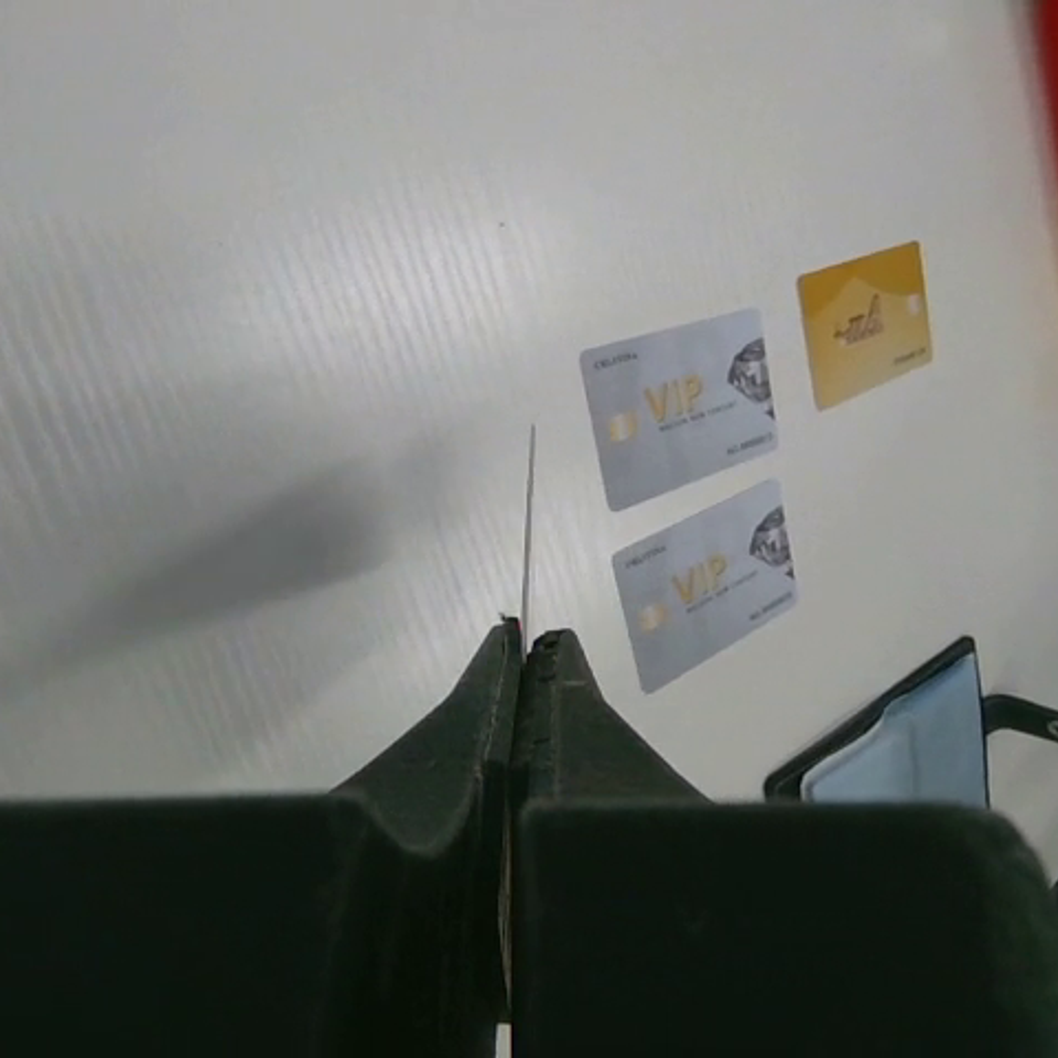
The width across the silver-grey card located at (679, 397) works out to 53 mm.
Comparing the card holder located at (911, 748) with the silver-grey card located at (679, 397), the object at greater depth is the card holder.
